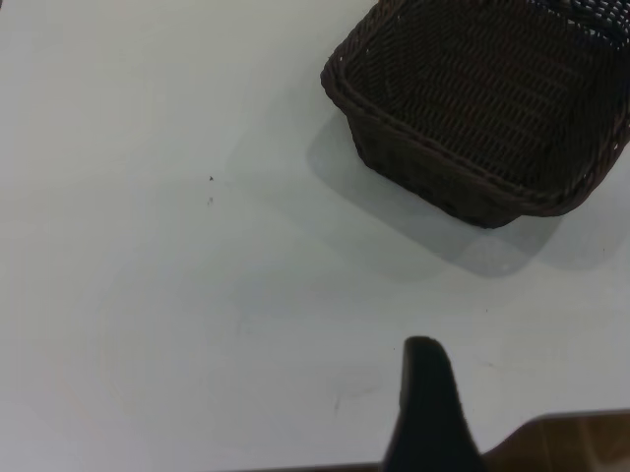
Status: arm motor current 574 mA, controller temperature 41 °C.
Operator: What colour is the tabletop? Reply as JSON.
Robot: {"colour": "white"}
Operator: The point at column 420, row 105 vs the point at column 534, row 413: is the first one farther from the camera? True or false?
Robot: true
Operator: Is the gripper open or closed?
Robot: I can't tell for sure, as only one dark, blurry finger-like shape is clearly visible at the bottom edge.
Operator: which one closer to camera, the point at column 565, row 338 or the point at column 233, row 102? Use a full sentence.
Robot: Of the point at column 565, row 338 and the point at column 233, row 102, the one in front from the camera's view is the point at column 565, row 338.
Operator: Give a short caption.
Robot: Empty woven basket on a table
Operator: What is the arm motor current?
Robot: 574 mA
